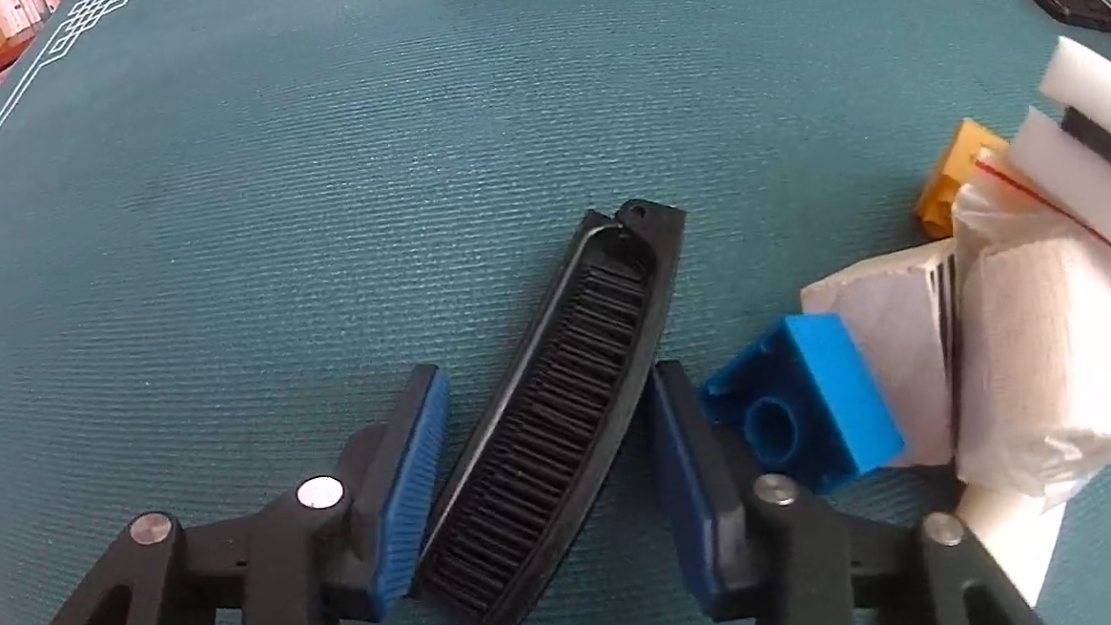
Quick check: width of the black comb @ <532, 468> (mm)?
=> roughly 26 mm
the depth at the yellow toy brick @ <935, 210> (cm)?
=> roughly 13.7 cm
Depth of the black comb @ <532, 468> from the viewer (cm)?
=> roughly 10.7 cm
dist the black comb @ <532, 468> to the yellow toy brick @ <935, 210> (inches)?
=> roughly 5.0 in
